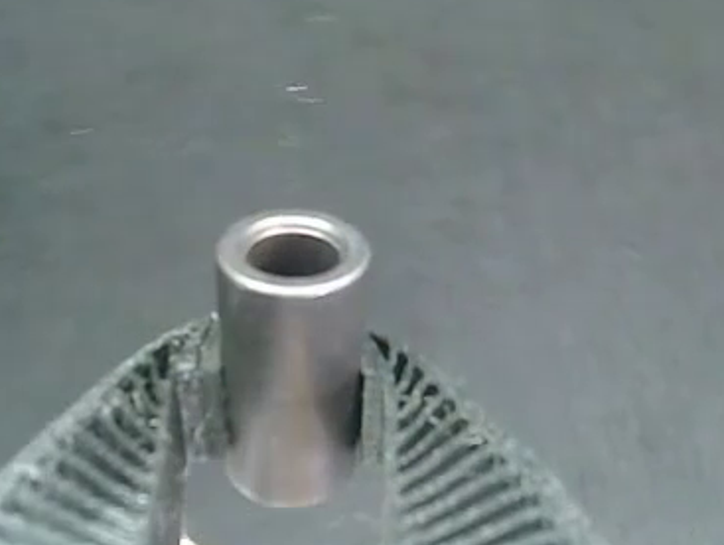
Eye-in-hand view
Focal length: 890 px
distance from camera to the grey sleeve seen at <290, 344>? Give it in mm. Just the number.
112

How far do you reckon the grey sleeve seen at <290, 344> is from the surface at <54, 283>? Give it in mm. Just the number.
128

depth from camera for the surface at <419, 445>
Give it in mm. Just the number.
105

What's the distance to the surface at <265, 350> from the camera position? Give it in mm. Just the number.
113

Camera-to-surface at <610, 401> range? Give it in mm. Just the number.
260

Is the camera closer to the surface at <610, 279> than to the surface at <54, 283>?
no

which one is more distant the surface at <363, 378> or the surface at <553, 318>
surface at <553, 318>

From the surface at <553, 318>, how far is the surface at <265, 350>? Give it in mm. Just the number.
155

